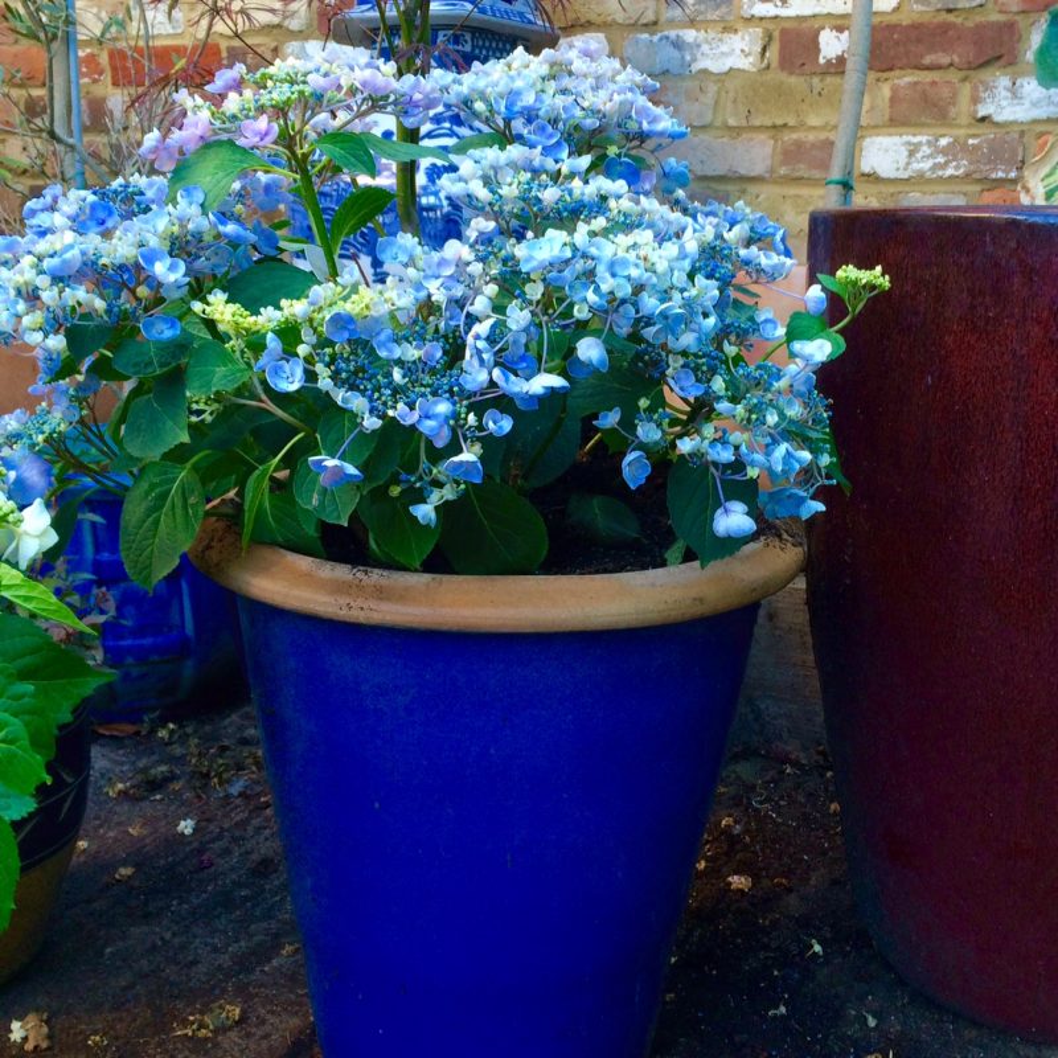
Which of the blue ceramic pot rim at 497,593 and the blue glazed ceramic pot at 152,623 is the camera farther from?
the blue glazed ceramic pot
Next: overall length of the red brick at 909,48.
about 0.2 m
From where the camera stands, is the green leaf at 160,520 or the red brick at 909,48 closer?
the green leaf
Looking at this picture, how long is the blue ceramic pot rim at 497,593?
about 0.3 m
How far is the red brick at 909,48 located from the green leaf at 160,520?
about 1.1 m
